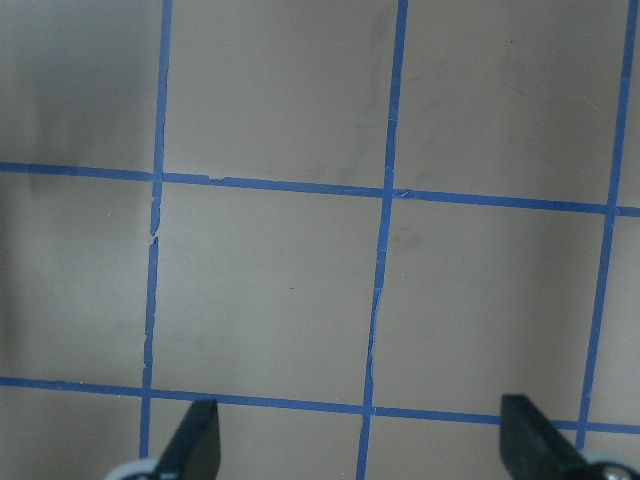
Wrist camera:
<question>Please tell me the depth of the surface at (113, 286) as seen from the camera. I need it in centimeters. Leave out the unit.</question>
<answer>49.8</answer>
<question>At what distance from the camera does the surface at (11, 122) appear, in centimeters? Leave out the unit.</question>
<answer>48.6</answer>
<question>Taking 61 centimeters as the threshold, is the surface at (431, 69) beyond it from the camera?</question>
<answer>No.</answer>
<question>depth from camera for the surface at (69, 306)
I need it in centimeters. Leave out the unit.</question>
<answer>50.1</answer>
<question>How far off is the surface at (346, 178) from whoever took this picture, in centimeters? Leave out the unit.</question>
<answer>48.6</answer>
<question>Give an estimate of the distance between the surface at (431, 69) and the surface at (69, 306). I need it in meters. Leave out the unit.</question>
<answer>0.458</answer>
